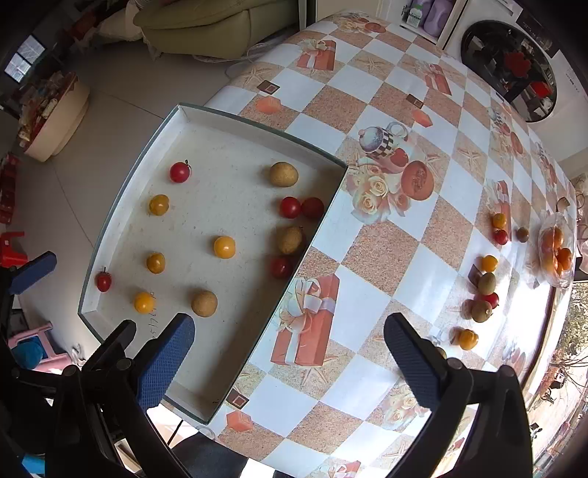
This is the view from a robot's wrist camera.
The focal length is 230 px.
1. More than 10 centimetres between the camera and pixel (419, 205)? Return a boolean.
true
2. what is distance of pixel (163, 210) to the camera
approximately 21.0 centimetres
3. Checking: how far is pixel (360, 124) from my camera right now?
approximately 23.0 centimetres
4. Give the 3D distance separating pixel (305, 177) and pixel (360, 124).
approximately 10.3 centimetres
